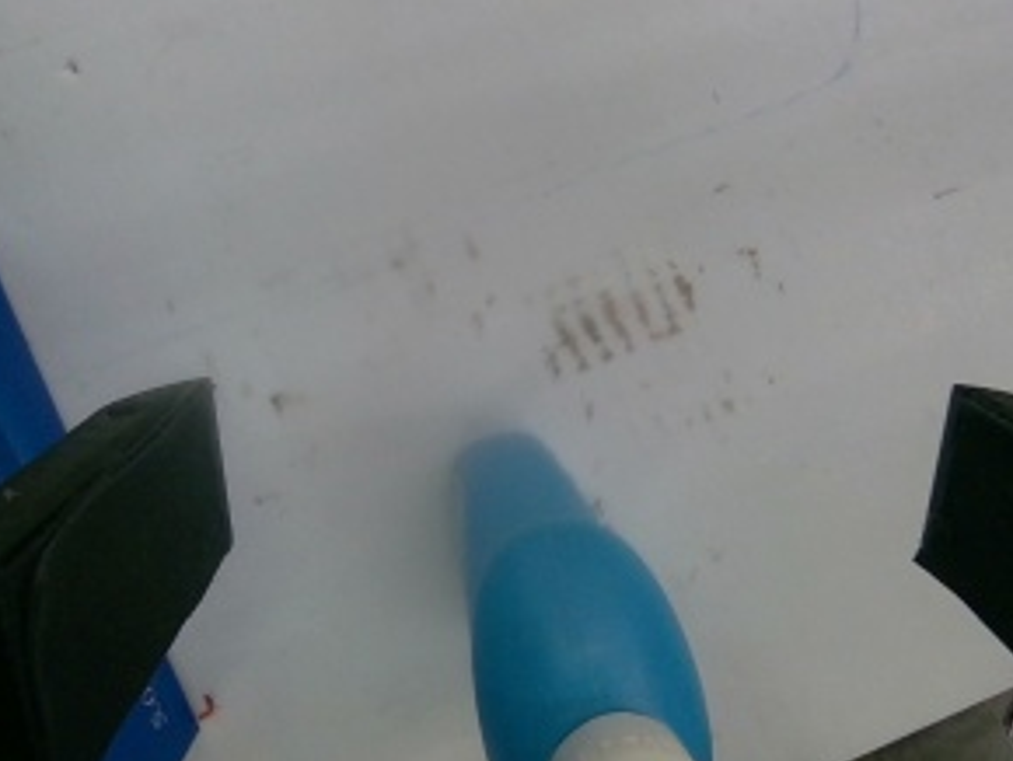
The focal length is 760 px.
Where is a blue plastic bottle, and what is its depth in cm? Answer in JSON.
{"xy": [581, 658], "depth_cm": 16.8}
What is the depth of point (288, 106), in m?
0.308
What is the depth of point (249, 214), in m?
0.309
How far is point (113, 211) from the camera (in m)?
0.304
